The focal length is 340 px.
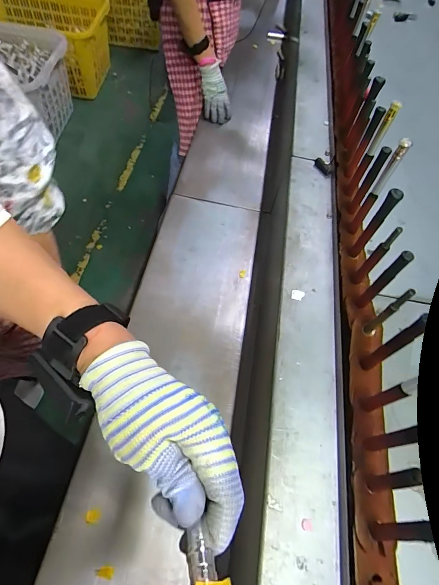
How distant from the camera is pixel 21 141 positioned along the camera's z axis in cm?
41.7

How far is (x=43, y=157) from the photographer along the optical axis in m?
0.457

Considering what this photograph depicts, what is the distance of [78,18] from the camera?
2.010 m

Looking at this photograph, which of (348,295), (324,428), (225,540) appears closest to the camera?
(225,540)

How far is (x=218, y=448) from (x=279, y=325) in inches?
12.74

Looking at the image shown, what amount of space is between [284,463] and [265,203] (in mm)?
662

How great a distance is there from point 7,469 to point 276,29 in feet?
5.496

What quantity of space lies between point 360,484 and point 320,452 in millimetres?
54

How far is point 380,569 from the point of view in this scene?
355mm

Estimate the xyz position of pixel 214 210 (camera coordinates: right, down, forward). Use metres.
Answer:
(-0.013, -0.215, 0.884)

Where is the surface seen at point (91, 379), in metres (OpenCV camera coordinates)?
(-0.092, 0.063, 0.242)

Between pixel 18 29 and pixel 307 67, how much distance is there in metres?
1.584

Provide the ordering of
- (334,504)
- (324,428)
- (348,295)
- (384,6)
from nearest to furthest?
1. (334,504)
2. (324,428)
3. (348,295)
4. (384,6)

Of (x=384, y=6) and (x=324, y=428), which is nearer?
(x=324, y=428)

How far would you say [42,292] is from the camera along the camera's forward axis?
26.6 cm

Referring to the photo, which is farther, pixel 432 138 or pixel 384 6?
pixel 384 6

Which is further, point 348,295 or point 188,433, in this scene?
point 348,295

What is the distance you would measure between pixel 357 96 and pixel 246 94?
634mm

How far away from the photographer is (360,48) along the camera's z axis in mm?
737

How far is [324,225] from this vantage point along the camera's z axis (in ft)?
2.085

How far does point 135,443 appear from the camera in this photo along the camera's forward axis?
0.212m

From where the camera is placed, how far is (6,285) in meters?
0.269

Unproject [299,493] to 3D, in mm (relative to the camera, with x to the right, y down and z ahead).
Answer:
(97, 243, 406)
